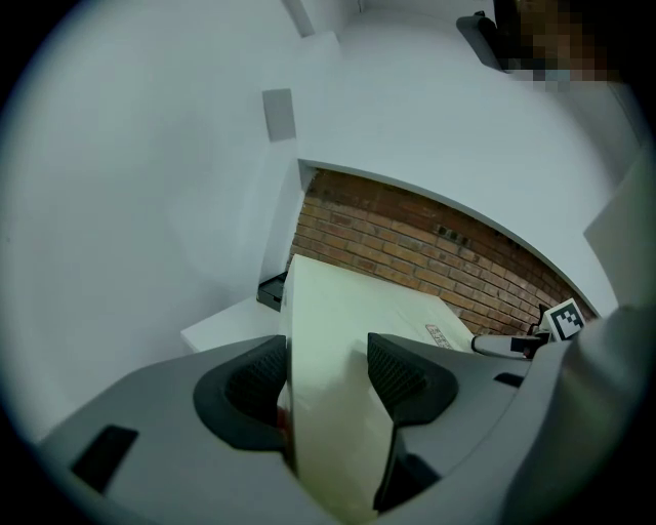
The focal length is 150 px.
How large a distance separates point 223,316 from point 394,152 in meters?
0.95

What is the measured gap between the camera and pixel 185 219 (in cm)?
41.9

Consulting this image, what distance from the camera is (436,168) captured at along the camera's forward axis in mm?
506

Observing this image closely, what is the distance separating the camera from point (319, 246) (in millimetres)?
853

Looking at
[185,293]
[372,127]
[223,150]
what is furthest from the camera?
[372,127]

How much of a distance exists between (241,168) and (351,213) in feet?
1.84

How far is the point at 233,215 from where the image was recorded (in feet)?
1.96

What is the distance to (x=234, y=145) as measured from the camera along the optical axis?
46.7cm

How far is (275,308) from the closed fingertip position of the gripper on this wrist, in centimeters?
59.7

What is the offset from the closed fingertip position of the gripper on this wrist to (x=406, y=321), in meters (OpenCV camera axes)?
(0.074, 0.008, 0.030)

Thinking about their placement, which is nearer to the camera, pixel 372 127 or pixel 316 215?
pixel 372 127

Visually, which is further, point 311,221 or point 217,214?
point 311,221

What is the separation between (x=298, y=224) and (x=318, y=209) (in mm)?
141

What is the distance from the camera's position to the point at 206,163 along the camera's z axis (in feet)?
1.33

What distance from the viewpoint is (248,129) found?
1.599 ft

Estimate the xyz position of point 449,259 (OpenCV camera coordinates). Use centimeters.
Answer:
(64.2, -0.5, 67.4)

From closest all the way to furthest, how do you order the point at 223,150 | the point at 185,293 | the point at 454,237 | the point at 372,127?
the point at 223,150 → the point at 185,293 → the point at 372,127 → the point at 454,237

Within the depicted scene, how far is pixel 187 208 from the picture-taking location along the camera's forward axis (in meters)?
0.41

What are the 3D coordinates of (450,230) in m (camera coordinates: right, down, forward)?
(0.640, -0.157, 0.656)

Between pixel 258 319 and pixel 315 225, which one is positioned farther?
pixel 315 225

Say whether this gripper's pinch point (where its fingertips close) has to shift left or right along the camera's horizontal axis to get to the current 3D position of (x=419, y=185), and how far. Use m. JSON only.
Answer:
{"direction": "right", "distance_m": 0.381}

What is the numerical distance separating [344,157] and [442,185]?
1.418 feet

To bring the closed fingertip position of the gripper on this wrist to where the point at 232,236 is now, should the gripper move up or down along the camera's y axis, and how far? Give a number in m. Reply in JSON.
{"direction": "up", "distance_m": 0.164}

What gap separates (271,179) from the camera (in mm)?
655

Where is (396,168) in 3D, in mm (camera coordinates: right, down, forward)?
(295, -386, 556)

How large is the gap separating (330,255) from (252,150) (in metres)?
0.64

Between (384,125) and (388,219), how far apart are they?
447 mm
